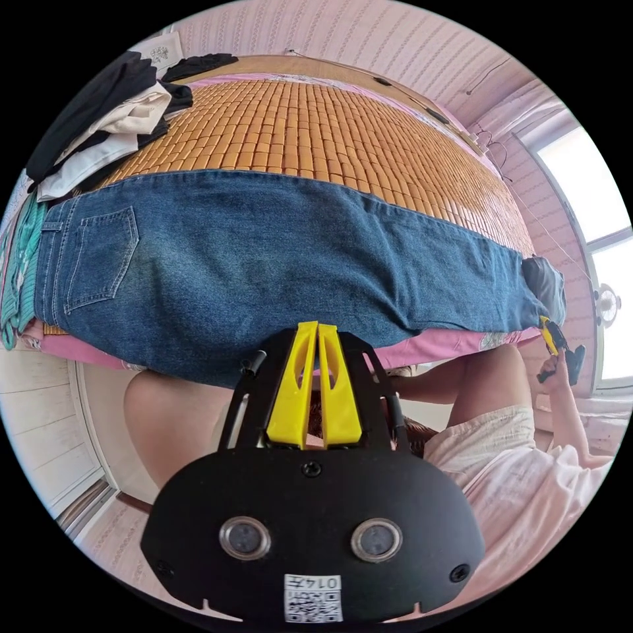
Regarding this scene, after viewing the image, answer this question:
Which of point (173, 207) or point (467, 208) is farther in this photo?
point (467, 208)

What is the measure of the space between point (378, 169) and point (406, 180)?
3.42 inches

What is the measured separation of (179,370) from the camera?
7.51 inches

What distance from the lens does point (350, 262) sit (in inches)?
11.15

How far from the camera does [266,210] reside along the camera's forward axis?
0.258 metres

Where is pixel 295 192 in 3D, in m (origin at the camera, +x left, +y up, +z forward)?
(0.039, 0.219, 0.268)

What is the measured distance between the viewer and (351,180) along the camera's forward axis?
325 millimetres

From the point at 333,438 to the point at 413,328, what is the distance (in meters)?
0.282

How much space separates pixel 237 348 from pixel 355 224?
0.260m

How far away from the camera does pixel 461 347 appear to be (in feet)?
1.254

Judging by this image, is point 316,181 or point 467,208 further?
point 467,208

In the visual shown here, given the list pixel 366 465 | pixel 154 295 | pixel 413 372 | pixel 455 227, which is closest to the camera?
pixel 366 465

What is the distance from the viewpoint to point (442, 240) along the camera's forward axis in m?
0.351

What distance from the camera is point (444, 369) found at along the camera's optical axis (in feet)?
2.106

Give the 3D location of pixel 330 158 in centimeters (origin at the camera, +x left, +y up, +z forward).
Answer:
(-2.9, 37.3, 32.4)

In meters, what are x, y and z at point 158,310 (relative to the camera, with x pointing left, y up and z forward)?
(0.204, 0.015, 0.184)

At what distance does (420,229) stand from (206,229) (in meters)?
0.409

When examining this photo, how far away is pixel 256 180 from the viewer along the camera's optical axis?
25.2 centimetres

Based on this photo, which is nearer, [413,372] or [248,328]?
[248,328]

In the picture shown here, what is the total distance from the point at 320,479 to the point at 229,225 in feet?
1.011

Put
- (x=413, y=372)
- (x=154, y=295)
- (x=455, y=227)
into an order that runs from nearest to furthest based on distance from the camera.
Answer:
1. (x=154, y=295)
2. (x=455, y=227)
3. (x=413, y=372)

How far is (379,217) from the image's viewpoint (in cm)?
31.9

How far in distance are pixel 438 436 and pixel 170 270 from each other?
0.607 metres
